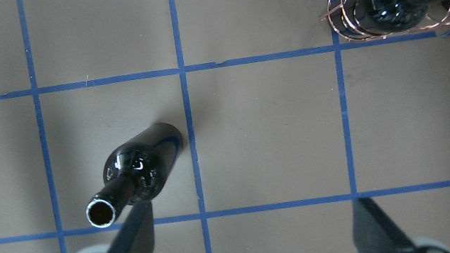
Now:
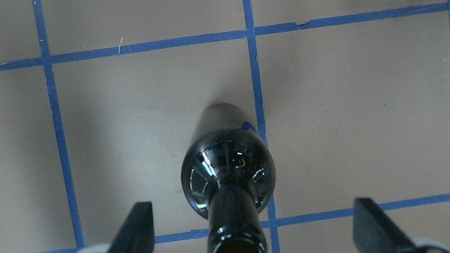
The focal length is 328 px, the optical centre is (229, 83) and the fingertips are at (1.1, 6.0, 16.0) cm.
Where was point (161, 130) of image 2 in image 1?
[117, 142]
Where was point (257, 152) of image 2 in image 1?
[153, 159]
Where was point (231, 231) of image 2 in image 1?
[100, 197]
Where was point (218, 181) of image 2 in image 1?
[119, 173]
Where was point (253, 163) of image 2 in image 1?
[148, 166]
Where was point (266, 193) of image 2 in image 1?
[157, 185]
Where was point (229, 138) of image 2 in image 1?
[138, 148]
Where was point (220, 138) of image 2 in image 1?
[132, 148]
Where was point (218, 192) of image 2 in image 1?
[114, 179]
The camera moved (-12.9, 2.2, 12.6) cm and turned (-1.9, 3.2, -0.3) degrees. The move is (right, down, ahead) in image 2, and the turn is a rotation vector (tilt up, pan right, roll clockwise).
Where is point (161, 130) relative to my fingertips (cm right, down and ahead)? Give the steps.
Match in image 1: (117, 142)
Lens distortion: small
With the camera's turn undone = (117, 142) rotated by (1.9, -3.2, 0.3) degrees = (97, 131)
Shift in x = 97 - 161 = -64 px
Pixels from centre = 97 - 229 = -132 px
Depth = (focal length * move right - pixels from centre * move ahead) / shift = (328 * (-12.9) - (-132) * 12.6) / (-64) = (-4231.2 - (-1663.2)) / (-64) = -2568 / (-64) = 40.1 cm
Right of the camera = (x - centre x) * depth / focal length = (161 - 229) * 40.1 / 328 = -8.3 cm
Down from the camera = (y - centre y) * depth / focal length = (130 - 83) * 40.1 / 328 = 5.7 cm
Offset = (right, down, depth) - fingertips = (-8.3, 5.7, 40.1) - (1.1, 6.0, 16.0) = (-9.4, -0.3, 24.1) cm
Would the fingertips close on that exact spot? no
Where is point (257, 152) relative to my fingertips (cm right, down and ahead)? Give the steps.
Match in image 1: (153, 159)
Lens distortion: small
With the camera's turn undone = (153, 159) rotated by (1.9, -3.2, 0.3) degrees = (134, 148)
Shift in x = 134 - 257 = -123 px
Pixels from centre = 134 - 229 = -95 px
Depth = (focal length * move right - pixels from centre * move ahead) / shift = (328 * (-12.9) - (-95) * 12.6) / (-123) = (-4231.2 - (-1197)) / (-123) = -3034.2 / (-123) = 24.7 cm
Right of the camera = (x - centre x) * depth / focal length = (257 - 229) * 24.7 / 328 = 2.1 cm
Down from the camera = (y - centre y) * depth / focal length = (152 - 83) * 24.7 / 328 = 5.2 cm
Offset = (right, down, depth) - fingertips = (2.1, 5.2, 24.7) - (1.1, 6.0, 16.0) = (1.0, -0.8, 8.7) cm
Would the fingertips close on that exact spot? no
